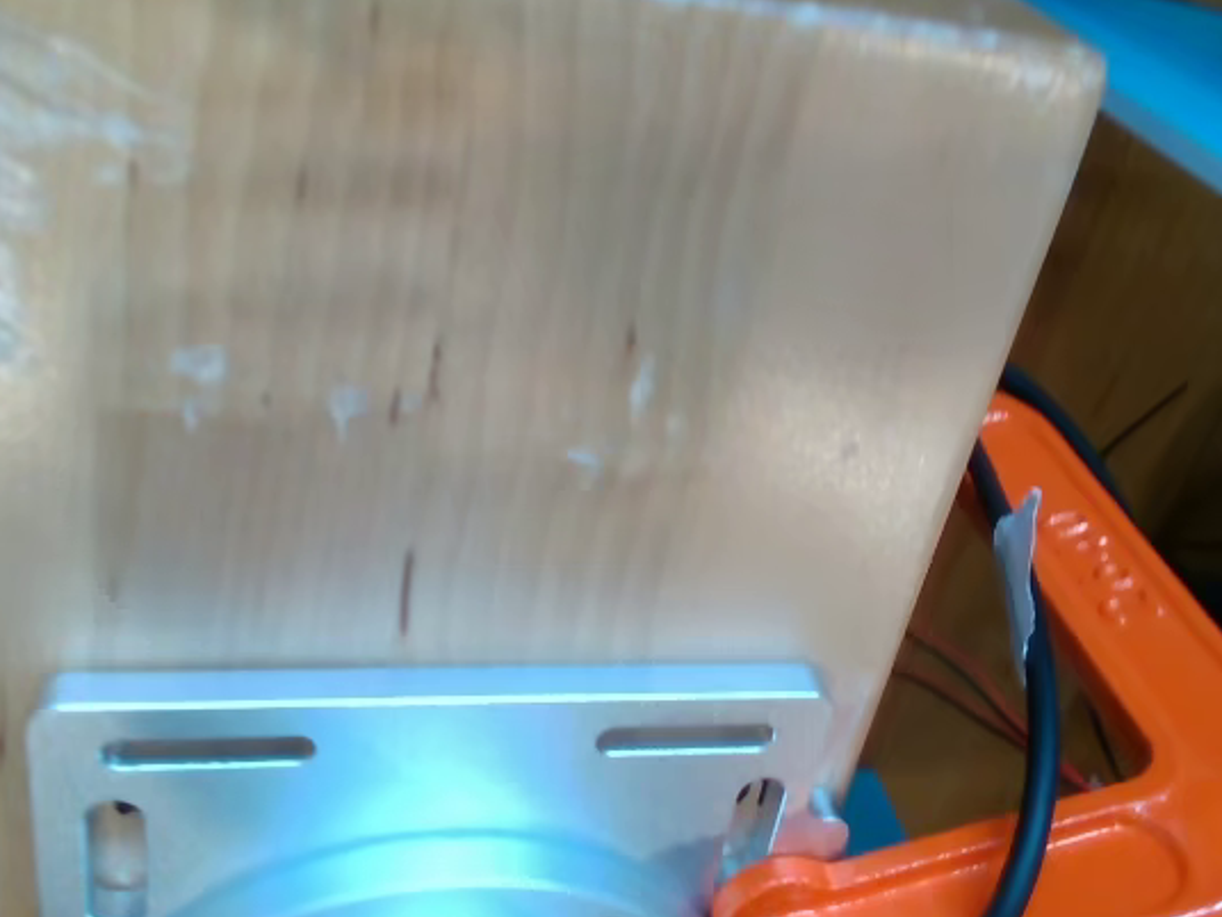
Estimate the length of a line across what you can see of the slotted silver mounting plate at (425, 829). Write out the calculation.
Real span ≈ 13.1 cm
Edges: (36, 839), (838, 829)
Apparent span = √((838 - 36)² + (839 - 829)²) = 802 px
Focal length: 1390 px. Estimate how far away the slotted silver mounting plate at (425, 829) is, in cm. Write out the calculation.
Distance = focal length × real span / apparent span = 1390 × 13.1 / 802 = 22.7 cm
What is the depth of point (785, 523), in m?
0.216
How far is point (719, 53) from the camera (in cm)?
17.6
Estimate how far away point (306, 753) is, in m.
0.214
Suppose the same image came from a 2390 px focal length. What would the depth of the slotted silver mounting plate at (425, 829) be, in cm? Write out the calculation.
Distance = focal length × real span / apparent span = 2390 × 13.1 / 802 = 39.0 cm
